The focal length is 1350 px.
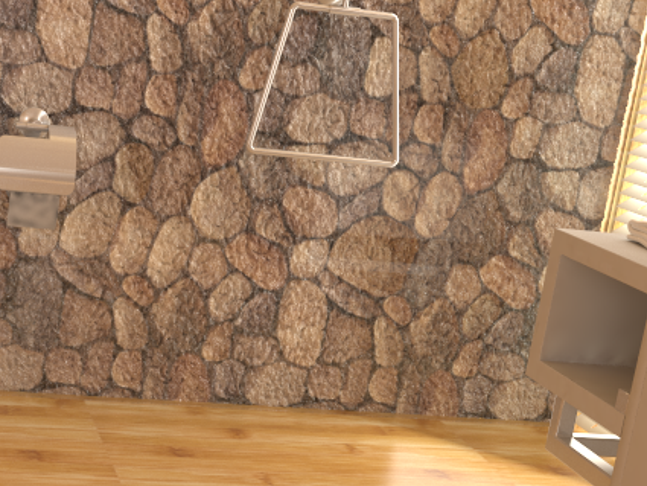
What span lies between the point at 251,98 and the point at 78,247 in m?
0.48

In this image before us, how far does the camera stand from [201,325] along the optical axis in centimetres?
292

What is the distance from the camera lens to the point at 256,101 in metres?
2.86

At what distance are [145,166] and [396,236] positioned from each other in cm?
59

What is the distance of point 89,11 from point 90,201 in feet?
1.27

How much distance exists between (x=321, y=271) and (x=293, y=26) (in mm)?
532

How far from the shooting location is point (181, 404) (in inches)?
116

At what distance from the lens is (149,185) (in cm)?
282

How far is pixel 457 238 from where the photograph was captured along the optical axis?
121 inches

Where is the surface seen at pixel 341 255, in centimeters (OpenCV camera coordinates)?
(4, 3, 299)

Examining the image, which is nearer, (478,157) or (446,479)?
(446,479)

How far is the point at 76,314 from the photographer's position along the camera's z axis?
2.83m

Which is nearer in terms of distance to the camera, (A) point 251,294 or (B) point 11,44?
(B) point 11,44

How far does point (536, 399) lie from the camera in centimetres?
322

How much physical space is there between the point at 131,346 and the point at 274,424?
0.35 metres

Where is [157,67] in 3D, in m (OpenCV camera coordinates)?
(-0.34, -0.36, 2.77)

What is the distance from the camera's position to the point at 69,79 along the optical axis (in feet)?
8.93

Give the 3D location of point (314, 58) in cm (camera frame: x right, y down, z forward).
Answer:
(-2, -38, 287)

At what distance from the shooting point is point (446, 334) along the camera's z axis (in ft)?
10.2

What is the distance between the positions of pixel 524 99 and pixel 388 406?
2.42 ft
